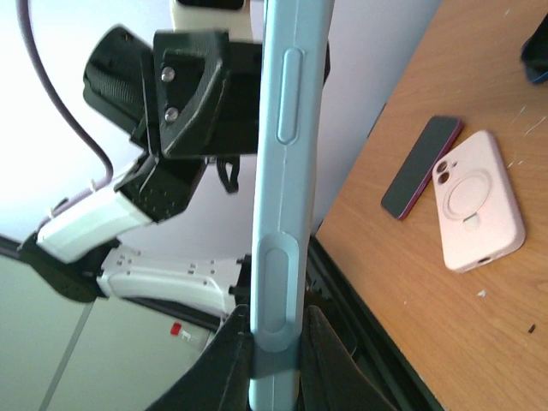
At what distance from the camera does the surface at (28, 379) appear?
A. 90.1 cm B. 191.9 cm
A
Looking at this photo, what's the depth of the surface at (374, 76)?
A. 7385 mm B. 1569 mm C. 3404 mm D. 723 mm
D
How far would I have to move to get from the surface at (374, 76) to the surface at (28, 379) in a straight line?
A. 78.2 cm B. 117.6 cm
B
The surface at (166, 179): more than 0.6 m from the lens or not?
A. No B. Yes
A
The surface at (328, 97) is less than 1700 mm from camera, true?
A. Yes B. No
A
